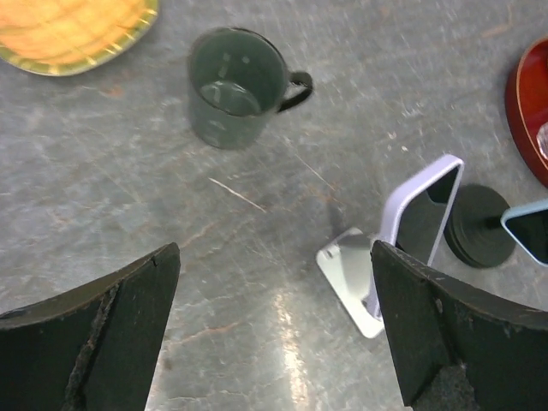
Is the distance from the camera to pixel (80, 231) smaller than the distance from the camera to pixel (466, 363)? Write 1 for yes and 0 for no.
0
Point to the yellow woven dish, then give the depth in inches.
(68, 30), 13.4 inches
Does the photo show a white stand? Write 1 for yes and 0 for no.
1
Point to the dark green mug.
(235, 90)
